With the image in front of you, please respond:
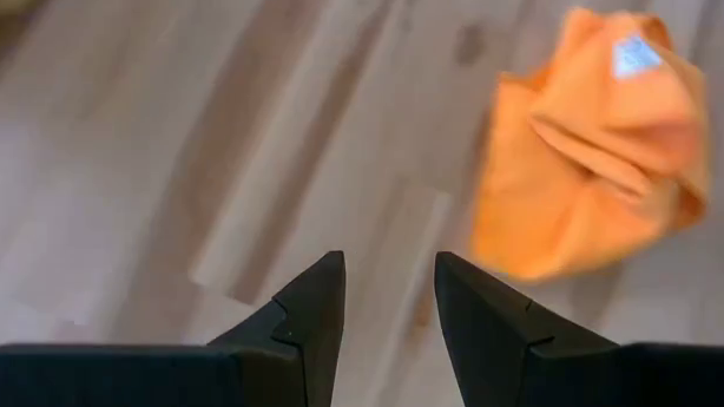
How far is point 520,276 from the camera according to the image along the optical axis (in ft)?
0.754

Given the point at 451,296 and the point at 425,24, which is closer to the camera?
the point at 451,296

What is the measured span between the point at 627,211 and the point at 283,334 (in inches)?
8.70

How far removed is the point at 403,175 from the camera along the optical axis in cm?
25.8

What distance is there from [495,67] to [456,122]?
54mm

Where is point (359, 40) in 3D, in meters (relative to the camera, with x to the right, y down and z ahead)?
(-0.002, -0.117, 0.274)

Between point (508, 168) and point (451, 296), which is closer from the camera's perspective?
point (451, 296)

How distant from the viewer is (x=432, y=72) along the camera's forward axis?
0.899ft

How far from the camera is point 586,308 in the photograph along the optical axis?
0.824ft

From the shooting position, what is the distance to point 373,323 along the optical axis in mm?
238

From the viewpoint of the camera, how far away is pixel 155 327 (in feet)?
0.743

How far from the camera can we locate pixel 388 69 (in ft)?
0.891

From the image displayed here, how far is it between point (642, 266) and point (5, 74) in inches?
17.51

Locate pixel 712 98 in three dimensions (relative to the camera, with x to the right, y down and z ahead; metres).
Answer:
(0.267, -0.080, 0.289)

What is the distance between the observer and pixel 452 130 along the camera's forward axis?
26.7cm

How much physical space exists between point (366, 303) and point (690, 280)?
0.737ft

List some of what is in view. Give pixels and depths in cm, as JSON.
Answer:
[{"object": "orange towel", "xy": [593, 143], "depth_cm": 22.1}]

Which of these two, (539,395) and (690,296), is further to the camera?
(690,296)
